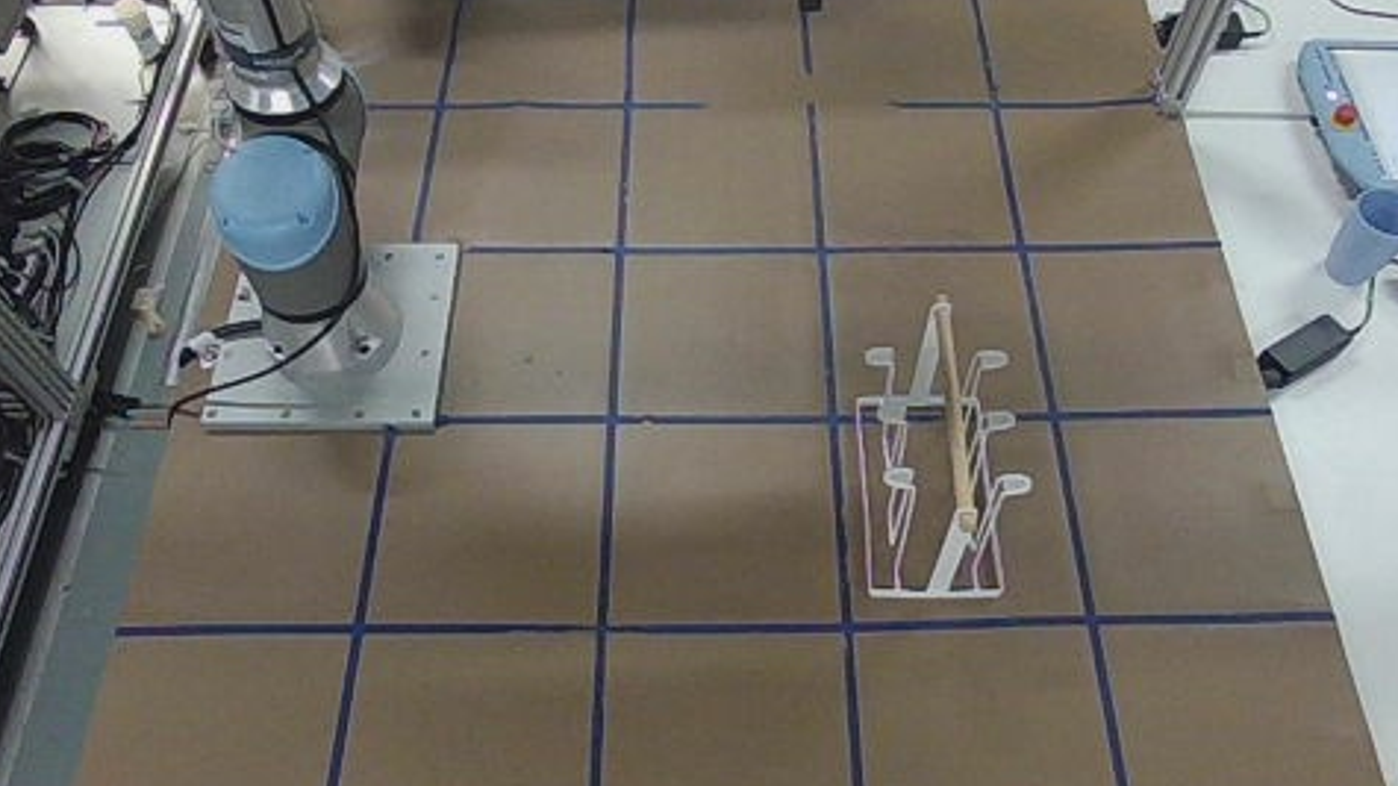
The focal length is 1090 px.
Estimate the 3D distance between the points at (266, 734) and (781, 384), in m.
0.63
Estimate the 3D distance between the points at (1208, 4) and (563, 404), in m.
0.88
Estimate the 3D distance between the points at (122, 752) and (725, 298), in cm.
77.1
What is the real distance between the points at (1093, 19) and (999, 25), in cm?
13.2
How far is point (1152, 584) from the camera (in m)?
1.08
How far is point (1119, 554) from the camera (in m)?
1.09
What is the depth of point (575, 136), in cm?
139.8
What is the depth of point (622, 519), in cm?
112.2
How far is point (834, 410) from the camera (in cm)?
118.8
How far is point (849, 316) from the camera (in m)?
1.25
